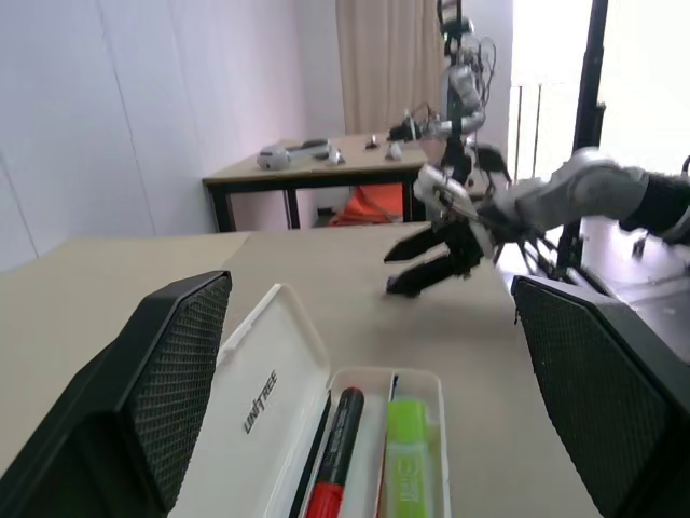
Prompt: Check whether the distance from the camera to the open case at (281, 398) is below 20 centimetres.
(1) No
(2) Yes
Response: 1

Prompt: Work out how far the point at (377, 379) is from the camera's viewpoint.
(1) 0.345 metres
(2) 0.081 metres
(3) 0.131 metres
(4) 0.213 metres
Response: 1

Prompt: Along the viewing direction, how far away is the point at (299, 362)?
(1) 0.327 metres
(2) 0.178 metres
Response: 1

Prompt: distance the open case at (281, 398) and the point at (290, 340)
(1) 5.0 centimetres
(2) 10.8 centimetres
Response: 1

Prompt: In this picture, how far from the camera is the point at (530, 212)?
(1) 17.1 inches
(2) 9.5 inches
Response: 1

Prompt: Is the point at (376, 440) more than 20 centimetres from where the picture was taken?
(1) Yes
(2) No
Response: 1

